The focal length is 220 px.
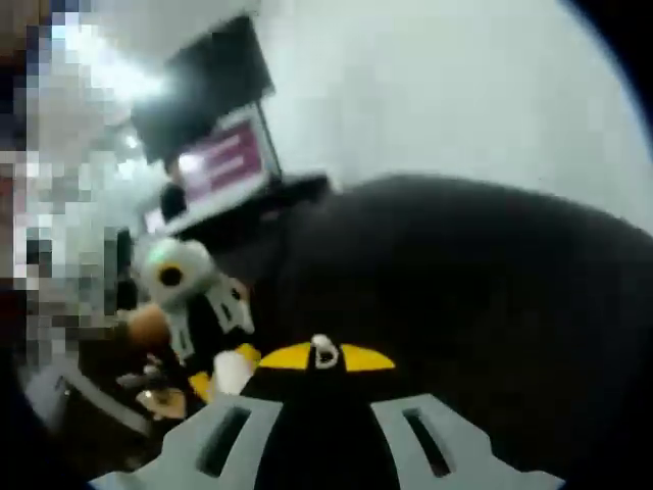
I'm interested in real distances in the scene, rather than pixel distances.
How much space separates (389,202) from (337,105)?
2.318 feet

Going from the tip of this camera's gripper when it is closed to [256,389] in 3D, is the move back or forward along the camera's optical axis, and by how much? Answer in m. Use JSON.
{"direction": "back", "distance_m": 0.064}

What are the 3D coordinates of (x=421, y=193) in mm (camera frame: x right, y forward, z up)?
(224, 470, 126)

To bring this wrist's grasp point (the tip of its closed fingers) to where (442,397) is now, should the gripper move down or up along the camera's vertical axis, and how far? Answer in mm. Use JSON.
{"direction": "down", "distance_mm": 48}

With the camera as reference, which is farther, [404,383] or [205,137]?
[205,137]

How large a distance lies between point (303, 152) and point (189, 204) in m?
0.979

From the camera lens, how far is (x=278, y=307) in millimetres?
251

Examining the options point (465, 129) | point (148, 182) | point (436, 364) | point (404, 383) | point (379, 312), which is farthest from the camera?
point (148, 182)

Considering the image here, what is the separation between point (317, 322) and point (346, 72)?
0.940 m

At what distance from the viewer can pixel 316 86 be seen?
910 millimetres

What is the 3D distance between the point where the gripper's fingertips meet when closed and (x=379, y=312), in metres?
0.082

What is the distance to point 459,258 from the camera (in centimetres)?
22.8

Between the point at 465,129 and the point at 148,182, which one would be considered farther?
the point at 148,182

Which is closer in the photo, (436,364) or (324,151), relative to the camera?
(436,364)

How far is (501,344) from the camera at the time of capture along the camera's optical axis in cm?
11.6

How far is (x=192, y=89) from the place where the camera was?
46.3 cm

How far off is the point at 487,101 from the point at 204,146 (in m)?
0.890

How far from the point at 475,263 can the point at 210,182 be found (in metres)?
0.798

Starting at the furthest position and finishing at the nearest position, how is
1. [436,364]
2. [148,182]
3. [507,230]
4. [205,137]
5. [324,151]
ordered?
[148,182], [324,151], [205,137], [507,230], [436,364]

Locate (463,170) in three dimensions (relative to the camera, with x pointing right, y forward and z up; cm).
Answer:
(39.8, 51.5, 22.0)

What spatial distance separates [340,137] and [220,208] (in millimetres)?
773

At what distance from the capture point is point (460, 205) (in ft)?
1.160

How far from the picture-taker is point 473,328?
0.143 m

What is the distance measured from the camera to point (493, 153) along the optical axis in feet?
1.293

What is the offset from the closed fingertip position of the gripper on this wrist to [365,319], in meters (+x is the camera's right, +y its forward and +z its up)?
(0.025, 0.070, -0.015)

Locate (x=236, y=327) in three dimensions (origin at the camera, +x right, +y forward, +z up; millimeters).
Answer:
(-93, 194, -82)

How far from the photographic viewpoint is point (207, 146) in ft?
2.074
